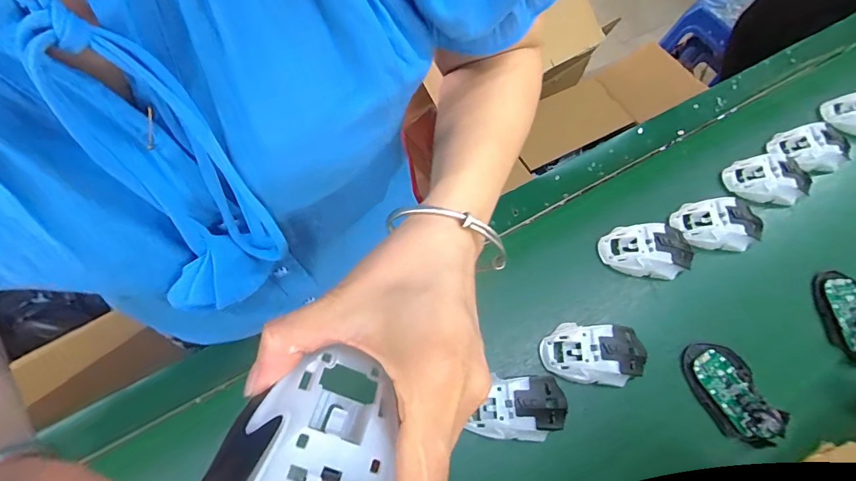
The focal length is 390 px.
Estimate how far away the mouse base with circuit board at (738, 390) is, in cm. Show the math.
Opposite edges: (688, 345), (774, 445)
True span ≈ 15.1 cm
Span in the image = √((774 - 688)² + (445 - 345)²) = 132 px
Distance from the camera = focal length · true span / span in the image = 390 · 15.1 / 132 = 44.6 cm
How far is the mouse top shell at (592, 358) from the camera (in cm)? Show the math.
Opposite edges: (538, 348), (647, 358)
True span ≈ 12.5 cm
Span in the image = √((647 - 538)² + (358 - 348)²) = 109 px
Distance from the camera = focal length · true span / span in the image = 390 · 12.5 / 109 = 44.7 cm
